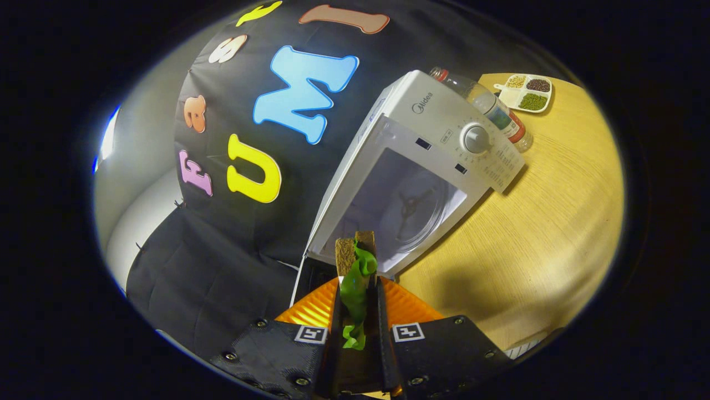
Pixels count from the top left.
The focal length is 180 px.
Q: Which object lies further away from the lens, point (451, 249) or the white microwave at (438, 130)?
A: Point (451, 249)
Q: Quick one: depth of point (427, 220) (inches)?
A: 13 in
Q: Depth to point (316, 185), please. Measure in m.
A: 0.67 m
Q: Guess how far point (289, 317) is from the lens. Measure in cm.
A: 8 cm
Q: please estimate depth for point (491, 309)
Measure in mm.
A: 167 mm
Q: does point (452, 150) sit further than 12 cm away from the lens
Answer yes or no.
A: Yes
